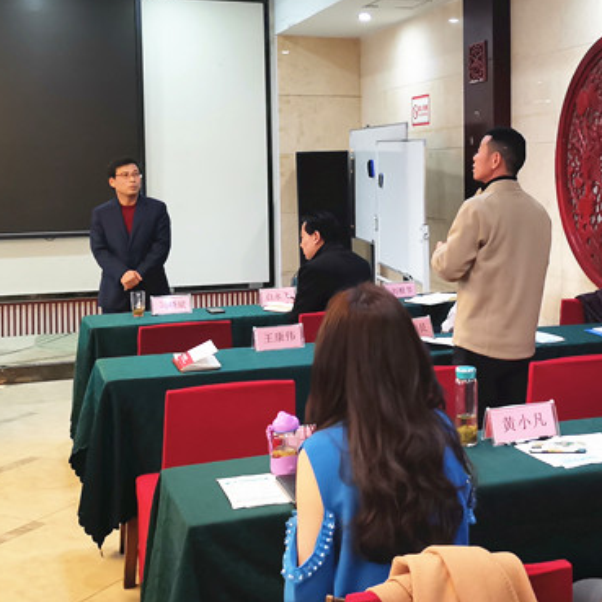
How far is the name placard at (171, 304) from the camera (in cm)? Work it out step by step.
Edge pixels: (149, 306), (192, 302)
True span ≈ 22.9 cm
Span in pixels = √((192 − 149)² + (306 − 302)²) = 43 px
Focal length ≈ 1040 px
Distance from the camera = focal length × true span / span in pixels = 1040 × 22.9 / 43 = 553.9 cm
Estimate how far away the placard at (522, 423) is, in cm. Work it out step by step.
Edge pixels: (484, 429), (557, 418)
True span ≈ 19.9 cm
Span in pixels = √((557 − 484)² + (429 − 418)²) = 74 px
Distance from the camera = focal length × true span / span in pixels = 1040 × 19.9 / 74 = 279.7 cm
